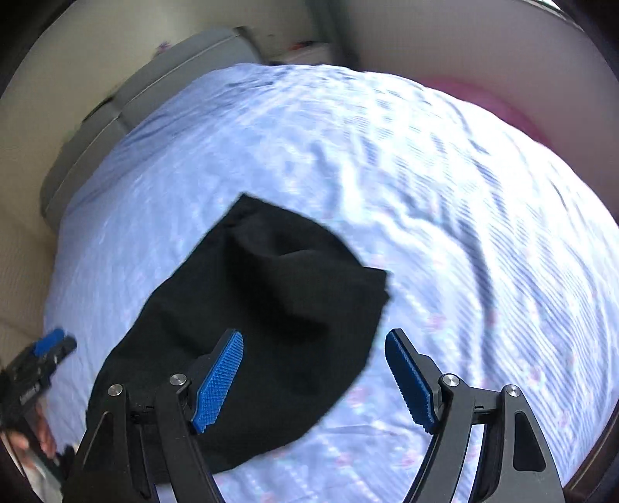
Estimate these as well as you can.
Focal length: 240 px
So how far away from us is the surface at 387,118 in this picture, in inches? I'd say 14.3 inches.
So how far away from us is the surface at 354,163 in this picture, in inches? I'd say 12.7 inches.
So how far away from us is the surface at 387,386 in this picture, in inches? I'd say 7.6 inches.
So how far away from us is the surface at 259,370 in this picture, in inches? I'd say 8.7 inches.
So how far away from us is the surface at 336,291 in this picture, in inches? I'd say 9.4 inches.
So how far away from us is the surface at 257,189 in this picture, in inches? I'd say 14.1 inches.
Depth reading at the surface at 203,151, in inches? Close to 19.6 inches.
